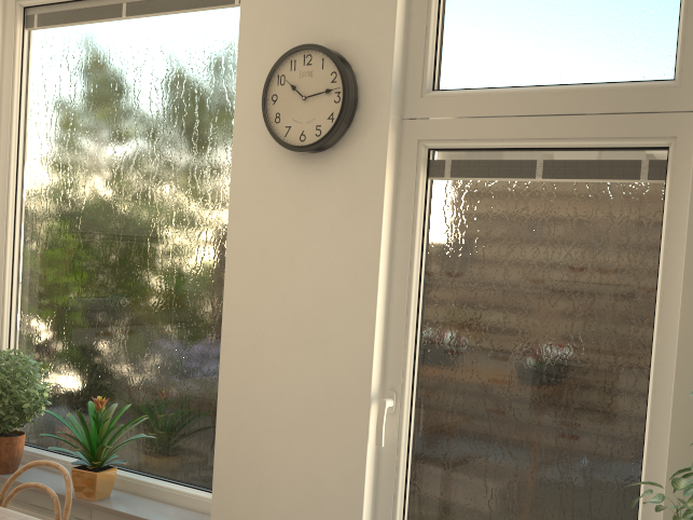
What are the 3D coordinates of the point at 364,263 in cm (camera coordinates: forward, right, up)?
(325, 6, -1)

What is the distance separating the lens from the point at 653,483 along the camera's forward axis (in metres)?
2.28

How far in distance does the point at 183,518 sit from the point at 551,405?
5.12ft

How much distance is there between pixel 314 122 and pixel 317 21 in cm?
37

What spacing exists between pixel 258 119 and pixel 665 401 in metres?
1.72

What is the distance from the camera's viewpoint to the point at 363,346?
3238 millimetres

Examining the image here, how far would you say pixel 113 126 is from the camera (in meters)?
4.17

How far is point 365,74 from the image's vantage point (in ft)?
10.7

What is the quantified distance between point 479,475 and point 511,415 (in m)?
0.23

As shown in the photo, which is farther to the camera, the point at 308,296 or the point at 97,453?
the point at 97,453

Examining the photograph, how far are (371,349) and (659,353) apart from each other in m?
0.93

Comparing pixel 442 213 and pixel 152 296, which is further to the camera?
pixel 152 296

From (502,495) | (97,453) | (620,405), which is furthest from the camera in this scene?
(97,453)

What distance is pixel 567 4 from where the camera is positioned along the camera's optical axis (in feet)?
9.88

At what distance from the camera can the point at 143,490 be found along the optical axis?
3.97m

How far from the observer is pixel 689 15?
2776mm

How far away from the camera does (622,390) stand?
9.44 ft

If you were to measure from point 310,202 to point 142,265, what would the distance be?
1.03 metres

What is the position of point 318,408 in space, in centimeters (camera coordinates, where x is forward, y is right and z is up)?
(333, -10, -52)

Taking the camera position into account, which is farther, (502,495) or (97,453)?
(97,453)

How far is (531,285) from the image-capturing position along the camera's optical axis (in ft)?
9.99

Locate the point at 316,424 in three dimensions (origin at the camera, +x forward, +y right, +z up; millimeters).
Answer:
(3336, -106, -578)

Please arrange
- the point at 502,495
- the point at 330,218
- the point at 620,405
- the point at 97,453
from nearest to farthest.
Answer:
the point at 620,405, the point at 502,495, the point at 330,218, the point at 97,453
